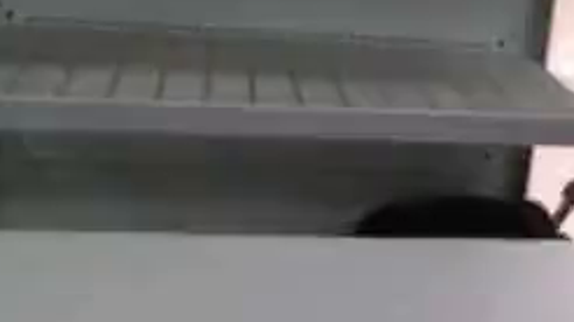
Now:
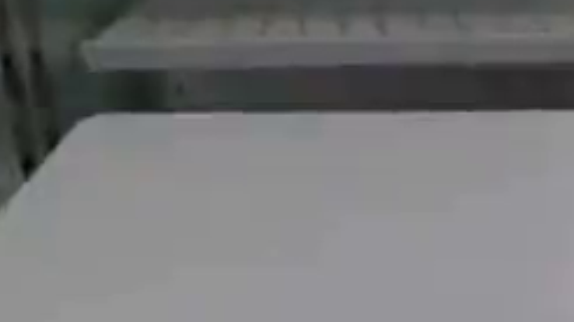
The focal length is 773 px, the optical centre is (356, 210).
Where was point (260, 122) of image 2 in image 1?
[71, 245]
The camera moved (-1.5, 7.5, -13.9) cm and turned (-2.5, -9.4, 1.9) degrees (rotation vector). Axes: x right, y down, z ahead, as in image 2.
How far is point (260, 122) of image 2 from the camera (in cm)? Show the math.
Same point in image 1: (71, 245)
Lens distortion: small
Corrected for the turn = (71, 245) rotated by (2.5, 9.4, -1.9) degrees = (209, 217)
Parallax in y = 217 - 122 = 95 px
Pixels from centre = 217 - 210 = 7 px
Depth = (focal length * move down - pixels from centre * move ahead) / parallax = (773 * 7.5 - 7 * (-13.9)) / 95 = (5797.5 - (-97.3)) / 95 = 5894.8 / 95 = 62.1 cm
